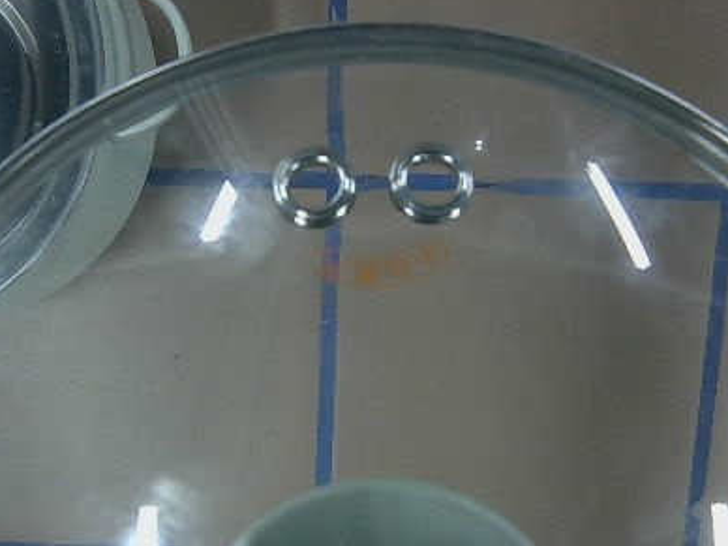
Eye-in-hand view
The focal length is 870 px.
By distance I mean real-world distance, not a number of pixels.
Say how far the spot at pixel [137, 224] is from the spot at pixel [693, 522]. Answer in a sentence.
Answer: The estimated distance from the spot at pixel [693, 522] to the spot at pixel [137, 224] is 391 millimeters.
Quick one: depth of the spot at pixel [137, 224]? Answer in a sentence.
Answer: The depth of the spot at pixel [137, 224] is 516 millimeters.
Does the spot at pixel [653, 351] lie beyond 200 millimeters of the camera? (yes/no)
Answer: yes
